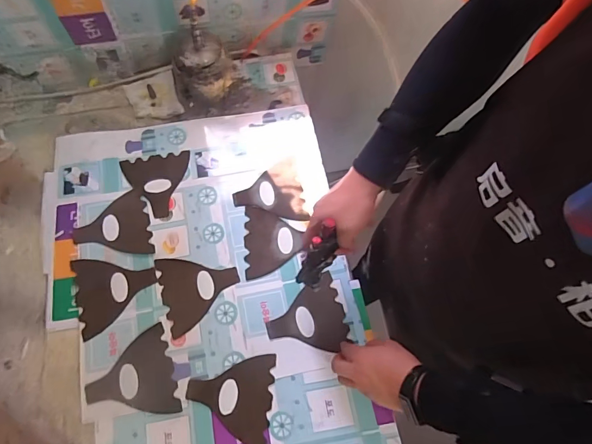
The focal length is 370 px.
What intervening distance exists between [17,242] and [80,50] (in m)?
0.384

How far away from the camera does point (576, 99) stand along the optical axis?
277mm

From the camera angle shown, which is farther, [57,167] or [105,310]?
[57,167]

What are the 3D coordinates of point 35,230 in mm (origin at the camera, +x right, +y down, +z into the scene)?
(-473, 15, 645)

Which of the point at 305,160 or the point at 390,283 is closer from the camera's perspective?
the point at 390,283

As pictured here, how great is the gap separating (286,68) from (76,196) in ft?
1.655

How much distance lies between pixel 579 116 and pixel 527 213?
8.8 cm

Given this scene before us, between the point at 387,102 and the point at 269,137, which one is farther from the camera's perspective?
the point at 387,102

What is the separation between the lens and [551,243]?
0.323m

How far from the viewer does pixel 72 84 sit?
72.4 centimetres

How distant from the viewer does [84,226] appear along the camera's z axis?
651 millimetres

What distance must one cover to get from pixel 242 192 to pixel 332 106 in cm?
71.2

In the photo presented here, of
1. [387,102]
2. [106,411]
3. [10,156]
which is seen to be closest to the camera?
[106,411]

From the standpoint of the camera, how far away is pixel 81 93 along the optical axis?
2.400 ft

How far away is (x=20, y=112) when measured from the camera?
0.711 meters

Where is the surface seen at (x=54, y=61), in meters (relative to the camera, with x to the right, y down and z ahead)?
(-0.479, -0.318, 0.690)

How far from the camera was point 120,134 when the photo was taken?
72.3cm

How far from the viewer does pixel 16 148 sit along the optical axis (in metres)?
0.683

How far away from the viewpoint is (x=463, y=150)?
1.486 feet

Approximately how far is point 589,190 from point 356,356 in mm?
382

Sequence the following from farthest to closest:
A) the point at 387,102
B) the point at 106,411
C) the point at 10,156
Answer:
the point at 387,102 → the point at 10,156 → the point at 106,411

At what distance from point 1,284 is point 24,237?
0.086m

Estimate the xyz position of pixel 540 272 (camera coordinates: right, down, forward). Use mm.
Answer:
(208, 42, 343)
